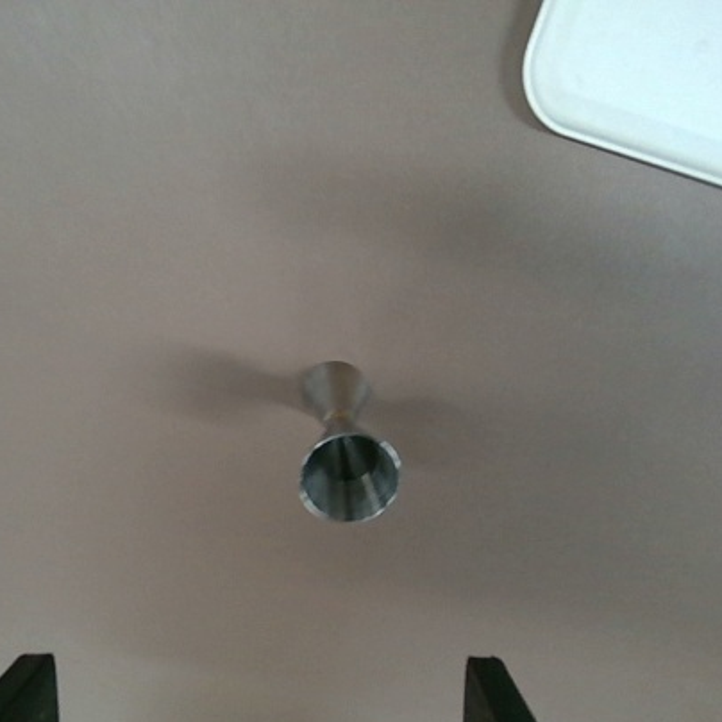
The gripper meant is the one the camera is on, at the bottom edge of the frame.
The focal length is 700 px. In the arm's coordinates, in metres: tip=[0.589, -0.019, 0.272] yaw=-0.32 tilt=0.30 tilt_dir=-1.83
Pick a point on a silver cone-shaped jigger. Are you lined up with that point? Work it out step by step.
Silver cone-shaped jigger: pixel (347, 483)
Where the gripper would land: (277, 367)
Error right in the picture ≈ 0.036 m
Error up in the picture ≈ -0.035 m
Picture right, in the arm's axes = (cos(yaw), sin(yaw)) = (cos(-0.32), sin(-0.32)) = (0.949, -0.315)
Picture up, in the arm's axes = (-sin(yaw), cos(yaw)) = (0.315, 0.949)
Move = error right × picture right + error up × picture up = 0.036 × (0.949, -0.315) + (-0.035) × (0.315, 0.949) = (0.023, -0.045) m
Target = tip + move = (0.589, -0.019) + (0.023, -0.045) = (0.612, -0.064) m
Length of the move = √(0.023² + (-0.045)²) = 0.051 m
Lined up (within 0.02 m)? 0.051 ≥ 0.02, so no
